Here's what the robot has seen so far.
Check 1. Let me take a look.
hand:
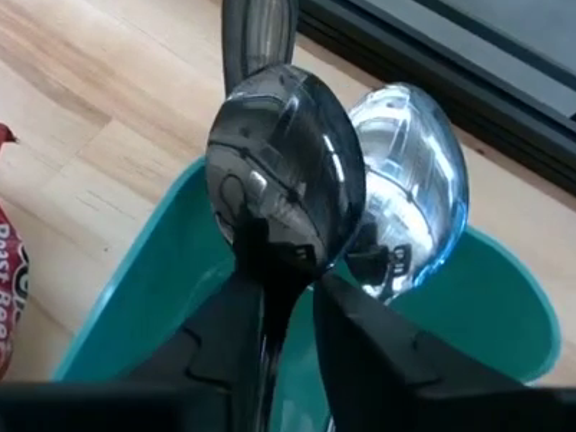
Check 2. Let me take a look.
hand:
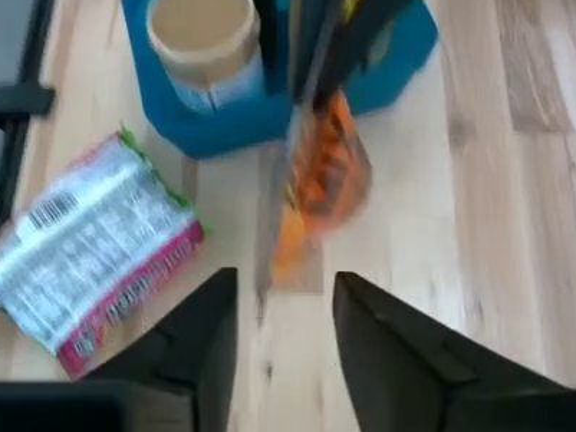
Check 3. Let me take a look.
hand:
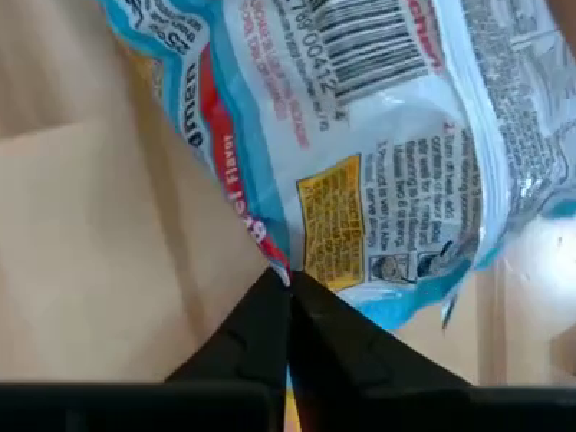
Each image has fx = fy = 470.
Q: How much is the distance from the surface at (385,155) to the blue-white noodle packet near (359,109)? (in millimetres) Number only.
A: 11
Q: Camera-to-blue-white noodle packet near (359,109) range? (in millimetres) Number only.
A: 95
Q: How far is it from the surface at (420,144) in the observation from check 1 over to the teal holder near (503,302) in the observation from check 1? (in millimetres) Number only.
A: 48
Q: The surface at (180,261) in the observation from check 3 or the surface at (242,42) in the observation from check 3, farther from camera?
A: surface at (180,261) in the observation from check 3
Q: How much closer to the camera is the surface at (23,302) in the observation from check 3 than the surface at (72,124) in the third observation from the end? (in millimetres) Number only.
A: 57
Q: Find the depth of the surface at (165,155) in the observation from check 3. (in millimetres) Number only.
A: 132
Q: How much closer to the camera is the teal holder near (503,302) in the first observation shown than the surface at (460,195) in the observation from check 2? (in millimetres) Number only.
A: 196
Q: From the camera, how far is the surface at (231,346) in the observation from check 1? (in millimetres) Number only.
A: 68
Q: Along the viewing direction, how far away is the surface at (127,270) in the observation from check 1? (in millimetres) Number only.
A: 99
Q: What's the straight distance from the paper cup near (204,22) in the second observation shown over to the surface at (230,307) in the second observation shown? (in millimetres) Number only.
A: 200
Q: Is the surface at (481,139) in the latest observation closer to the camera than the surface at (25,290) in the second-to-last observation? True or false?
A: true
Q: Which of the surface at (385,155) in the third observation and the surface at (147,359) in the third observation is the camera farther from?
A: surface at (147,359) in the third observation
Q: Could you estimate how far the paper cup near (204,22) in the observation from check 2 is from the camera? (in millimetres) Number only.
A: 241
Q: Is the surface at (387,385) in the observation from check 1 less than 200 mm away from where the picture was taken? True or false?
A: true
